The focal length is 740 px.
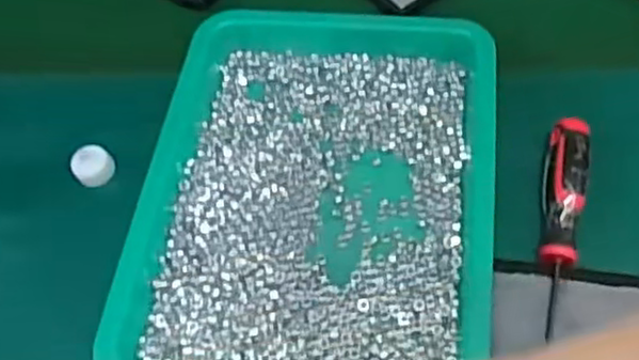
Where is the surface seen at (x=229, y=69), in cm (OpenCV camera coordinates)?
(-5.2, -6.5, 44.9)

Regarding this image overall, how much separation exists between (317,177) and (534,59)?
0.561 ft

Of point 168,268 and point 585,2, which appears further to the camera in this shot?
point 585,2

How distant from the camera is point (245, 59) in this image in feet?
1.48

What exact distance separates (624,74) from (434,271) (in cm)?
19.3

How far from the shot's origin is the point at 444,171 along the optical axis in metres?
0.40

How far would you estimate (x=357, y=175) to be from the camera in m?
0.40

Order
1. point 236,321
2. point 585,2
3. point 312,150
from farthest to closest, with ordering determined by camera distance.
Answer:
point 585,2, point 312,150, point 236,321

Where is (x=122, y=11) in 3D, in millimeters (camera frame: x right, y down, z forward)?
(-197, -171, 773)

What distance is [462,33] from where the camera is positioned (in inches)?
16.57

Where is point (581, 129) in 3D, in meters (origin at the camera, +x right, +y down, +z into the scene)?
(0.140, -0.026, 0.381)

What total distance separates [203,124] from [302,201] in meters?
0.08

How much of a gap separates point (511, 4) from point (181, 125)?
223mm

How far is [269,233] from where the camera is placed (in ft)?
1.28

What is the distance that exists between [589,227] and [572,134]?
3.20 inches

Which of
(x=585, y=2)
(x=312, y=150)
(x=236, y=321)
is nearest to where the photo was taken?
(x=236, y=321)

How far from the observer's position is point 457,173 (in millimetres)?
394

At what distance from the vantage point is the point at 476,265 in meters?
0.36

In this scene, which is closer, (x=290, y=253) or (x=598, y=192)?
(x=290, y=253)

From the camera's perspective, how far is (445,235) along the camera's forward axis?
0.38 meters

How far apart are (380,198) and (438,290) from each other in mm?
60

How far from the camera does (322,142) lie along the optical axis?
0.41 metres

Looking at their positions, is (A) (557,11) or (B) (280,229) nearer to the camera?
(B) (280,229)
